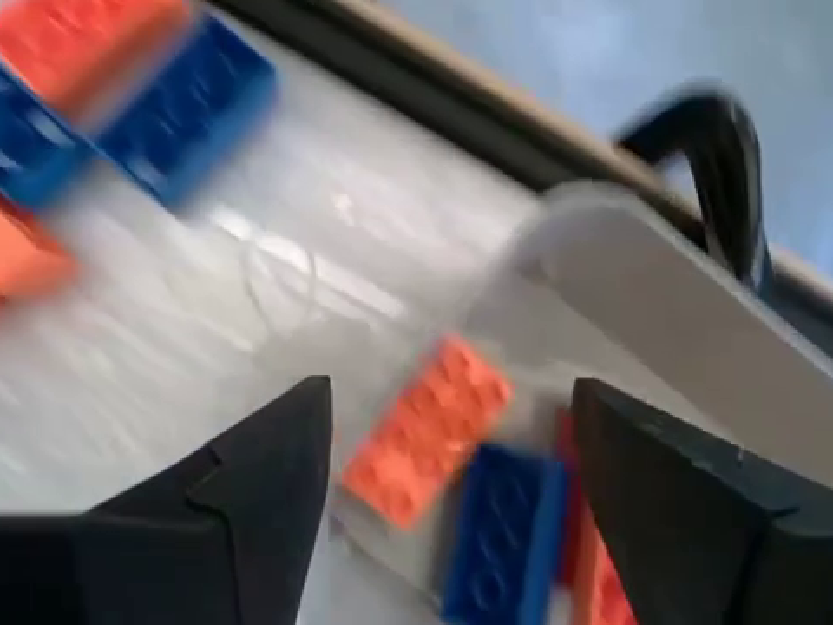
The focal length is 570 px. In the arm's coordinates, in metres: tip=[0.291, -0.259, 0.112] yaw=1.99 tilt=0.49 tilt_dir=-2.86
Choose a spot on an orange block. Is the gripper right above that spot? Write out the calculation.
Orange block: at (429, 431)
Spot straight below the gripper: (408, 396)
Gap right in the image: about 0.007 m
Gap up in the image: about -0.012 m
Image right, in the arm's axes = (cos(yaw), sin(yaw)) = (cos(1.99), sin(1.99)) = (-0.407, 0.913)
Image up, in the arm's axes = (-sin(yaw), cos(yaw)) = (-0.913, -0.407)
Move = gap right * image right + gap up * image up = 0.007 * (-0.407, 0.913) + (-0.012) * (-0.913, -0.407) = (0.008, 0.011) m
New position = tip + move = (0.291, -0.259) + (0.008, 0.011) = (0.299, -0.248) m
Distance to move = sqrt(0.008^2 + 0.011^2) = 0.014 m
Lined up (within 0.02 m)? 0.014 < 0.02, so yes
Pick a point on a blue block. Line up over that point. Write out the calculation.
Blue block: at (504, 518)
Spot straight below the gripper: (408, 396)
Gap right in the image: about 0.033 m
Gap up in the image: about -0.041 m
Image right, in the arm's axes = (cos(yaw), sin(yaw)) = (cos(1.99), sin(1.99)) = (-0.407, 0.913)
Image up, in the arm's axes = (-sin(yaw), cos(yaw)) = (-0.913, -0.407)
Move = gap right * image right + gap up * image up = 0.033 * (-0.407, 0.913) + (-0.041) * (-0.913, -0.407) = (0.024, 0.047) m
New position = tip + move = (0.291, -0.259) + (0.024, 0.047) = (0.315, -0.212) m
Distance to move = sqrt(0.024^2 + 0.047^2) = 0.053 m
Lined up before moving (within 0.02 m)? 0.053 >= 0.02, so no
